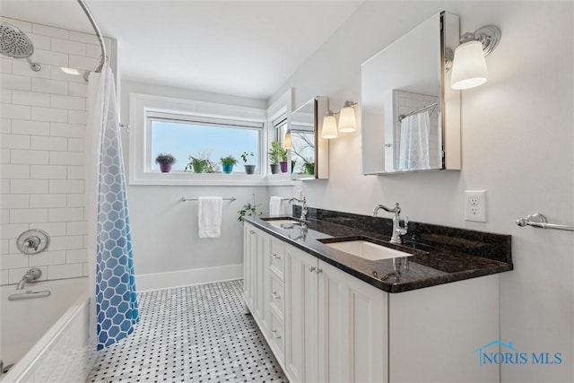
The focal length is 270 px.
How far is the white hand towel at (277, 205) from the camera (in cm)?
283.2
